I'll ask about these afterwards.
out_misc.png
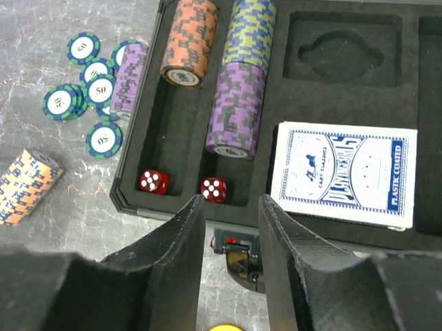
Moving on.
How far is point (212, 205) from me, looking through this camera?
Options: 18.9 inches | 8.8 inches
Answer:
8.8 inches
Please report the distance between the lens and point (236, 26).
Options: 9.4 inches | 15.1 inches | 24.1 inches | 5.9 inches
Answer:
9.4 inches
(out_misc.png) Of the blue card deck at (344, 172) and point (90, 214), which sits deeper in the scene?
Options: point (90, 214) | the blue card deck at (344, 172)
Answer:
point (90, 214)
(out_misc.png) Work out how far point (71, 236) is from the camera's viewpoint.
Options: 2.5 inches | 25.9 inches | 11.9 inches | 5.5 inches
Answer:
11.9 inches
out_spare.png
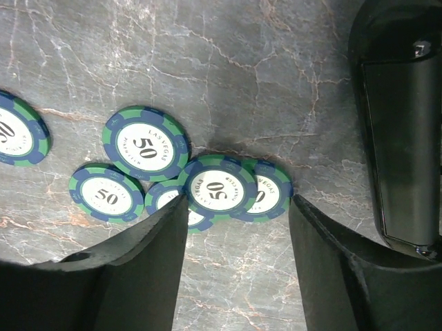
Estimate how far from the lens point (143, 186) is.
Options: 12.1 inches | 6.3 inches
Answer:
6.3 inches
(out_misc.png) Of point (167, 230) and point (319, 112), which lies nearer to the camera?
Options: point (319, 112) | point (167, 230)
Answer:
point (167, 230)
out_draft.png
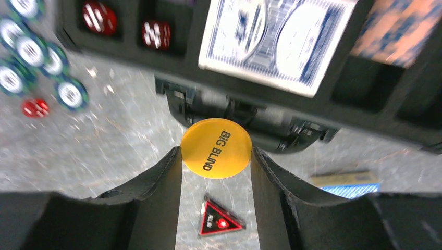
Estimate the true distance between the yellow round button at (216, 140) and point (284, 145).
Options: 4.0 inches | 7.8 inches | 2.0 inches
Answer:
4.0 inches
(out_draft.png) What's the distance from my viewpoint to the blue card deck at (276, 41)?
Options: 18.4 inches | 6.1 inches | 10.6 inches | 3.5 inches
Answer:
6.1 inches
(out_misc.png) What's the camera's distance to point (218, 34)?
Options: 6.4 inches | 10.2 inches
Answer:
10.2 inches
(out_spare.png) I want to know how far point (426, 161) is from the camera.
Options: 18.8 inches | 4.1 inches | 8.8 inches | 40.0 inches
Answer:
4.1 inches
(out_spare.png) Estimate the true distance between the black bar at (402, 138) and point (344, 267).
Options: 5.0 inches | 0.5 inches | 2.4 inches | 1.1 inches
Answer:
2.4 inches
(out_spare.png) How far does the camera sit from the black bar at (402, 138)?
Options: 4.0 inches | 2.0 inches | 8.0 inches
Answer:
4.0 inches
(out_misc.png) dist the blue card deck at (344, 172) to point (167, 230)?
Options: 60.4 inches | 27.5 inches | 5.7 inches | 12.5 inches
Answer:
5.7 inches
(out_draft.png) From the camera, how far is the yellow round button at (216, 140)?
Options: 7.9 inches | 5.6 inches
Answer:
5.6 inches
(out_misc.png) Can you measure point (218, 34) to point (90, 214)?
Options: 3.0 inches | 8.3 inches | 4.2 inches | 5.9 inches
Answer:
8.3 inches
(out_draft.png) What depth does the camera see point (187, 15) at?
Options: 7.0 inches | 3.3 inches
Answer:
7.0 inches
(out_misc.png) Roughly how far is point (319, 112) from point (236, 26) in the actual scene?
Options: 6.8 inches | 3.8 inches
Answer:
3.8 inches
